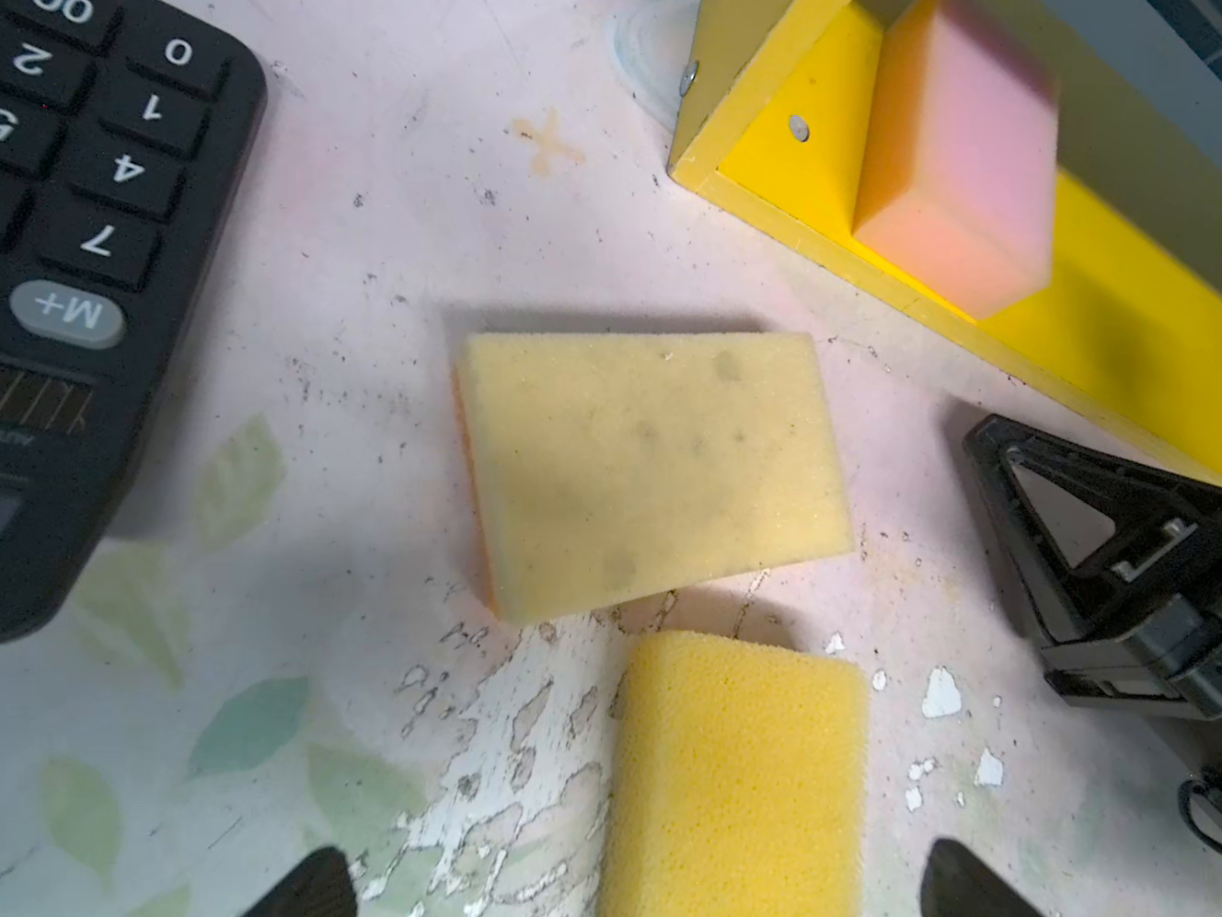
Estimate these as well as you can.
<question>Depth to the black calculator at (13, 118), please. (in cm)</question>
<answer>about 12.5 cm</answer>
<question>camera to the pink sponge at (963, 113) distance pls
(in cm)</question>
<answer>about 22.4 cm</answer>
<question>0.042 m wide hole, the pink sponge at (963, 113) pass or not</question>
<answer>no</answer>
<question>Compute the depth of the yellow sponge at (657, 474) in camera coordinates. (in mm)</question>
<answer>about 173 mm</answer>
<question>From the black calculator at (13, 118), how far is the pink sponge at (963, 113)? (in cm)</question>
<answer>about 27.0 cm</answer>
